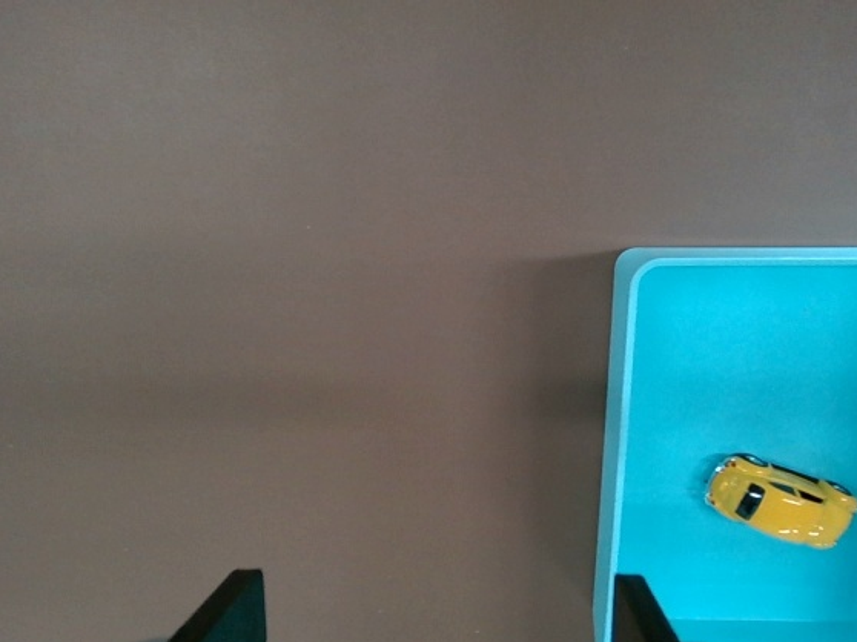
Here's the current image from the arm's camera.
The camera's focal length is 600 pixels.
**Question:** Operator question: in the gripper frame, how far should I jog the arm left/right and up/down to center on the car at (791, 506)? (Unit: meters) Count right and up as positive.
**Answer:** [0.225, -0.061]

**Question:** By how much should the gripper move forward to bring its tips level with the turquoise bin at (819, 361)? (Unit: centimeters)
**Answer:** 24.5

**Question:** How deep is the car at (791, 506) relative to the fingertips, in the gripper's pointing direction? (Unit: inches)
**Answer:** 9.2

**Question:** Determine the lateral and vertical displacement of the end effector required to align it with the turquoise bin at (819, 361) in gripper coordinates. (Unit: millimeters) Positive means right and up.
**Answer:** [244, 38]

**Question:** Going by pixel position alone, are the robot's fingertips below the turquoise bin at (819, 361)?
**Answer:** yes

